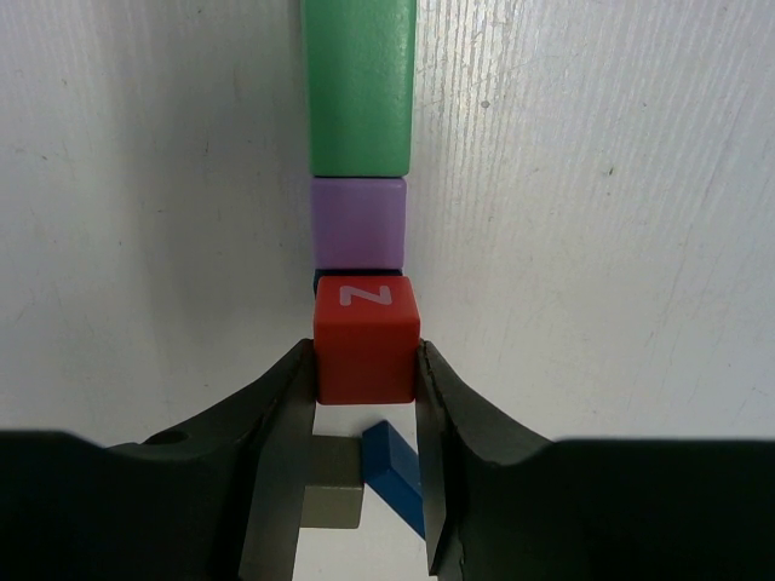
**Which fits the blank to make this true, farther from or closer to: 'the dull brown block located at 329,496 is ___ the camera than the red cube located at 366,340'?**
Farther from

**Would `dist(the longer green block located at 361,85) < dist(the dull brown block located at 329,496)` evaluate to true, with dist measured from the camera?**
Yes

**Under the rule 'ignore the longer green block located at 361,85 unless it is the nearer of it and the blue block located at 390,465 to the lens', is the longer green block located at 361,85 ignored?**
No

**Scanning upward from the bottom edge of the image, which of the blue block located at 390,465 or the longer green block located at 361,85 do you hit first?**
The blue block

